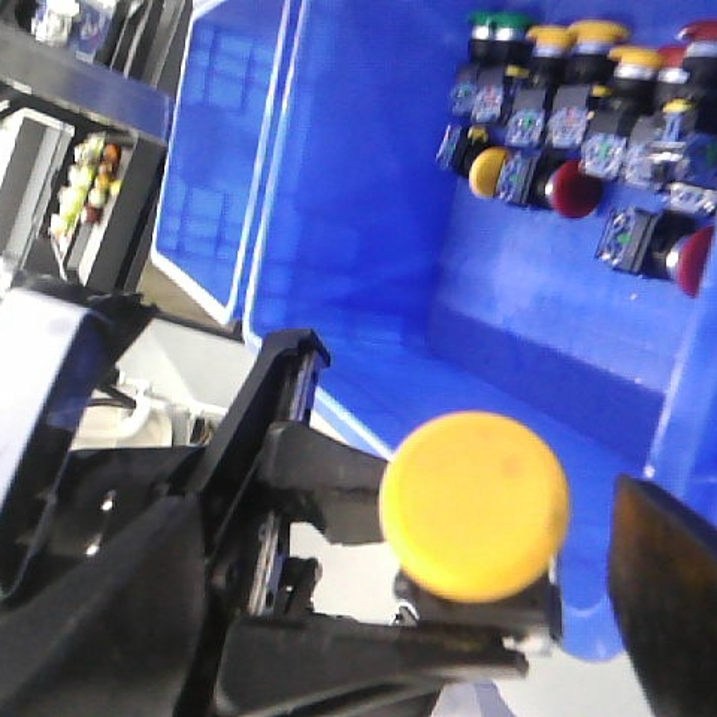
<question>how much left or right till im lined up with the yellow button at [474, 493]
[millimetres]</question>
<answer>right 13 mm</answer>
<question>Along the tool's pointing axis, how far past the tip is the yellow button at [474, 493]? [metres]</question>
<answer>0.022 m</answer>
